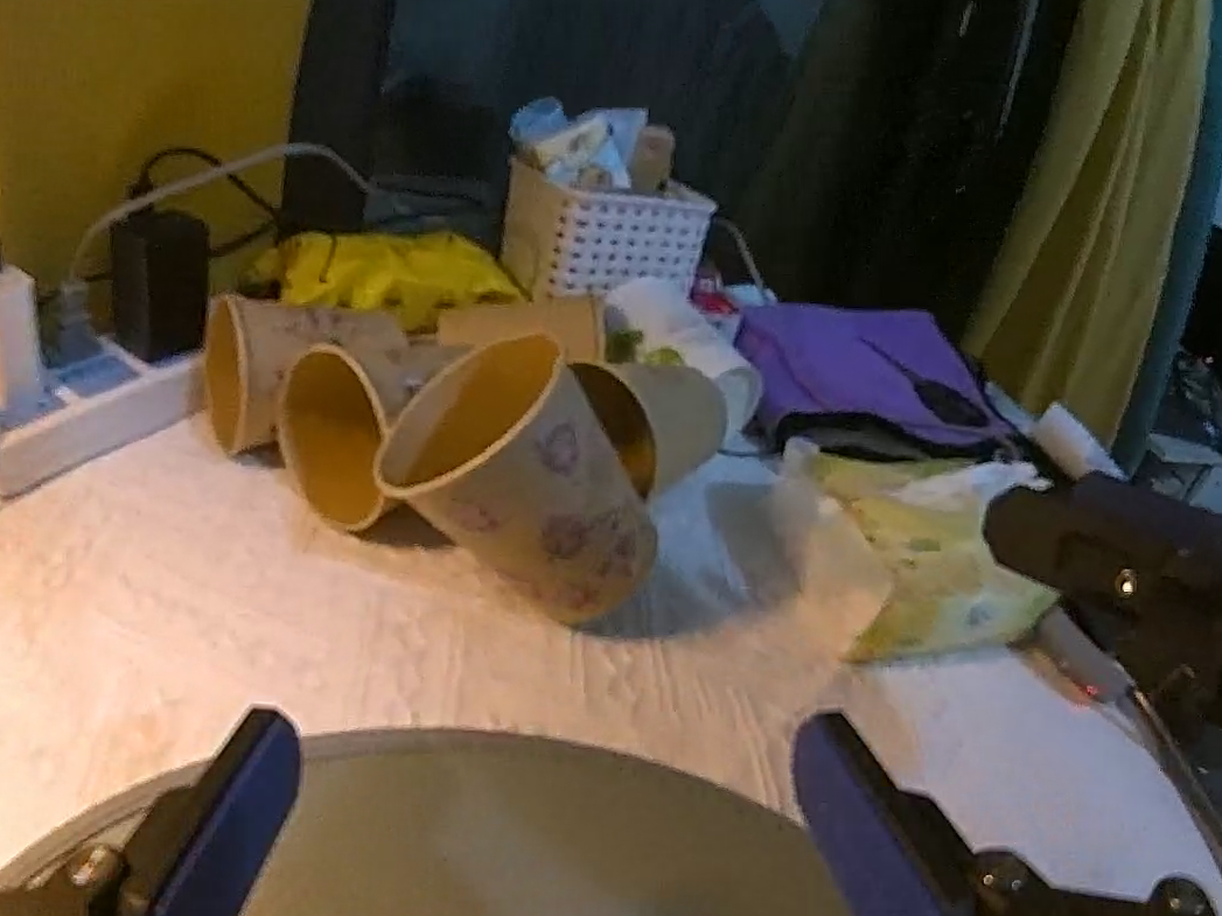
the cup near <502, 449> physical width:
6 centimetres
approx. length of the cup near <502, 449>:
10 centimetres
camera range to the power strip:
27 centimetres
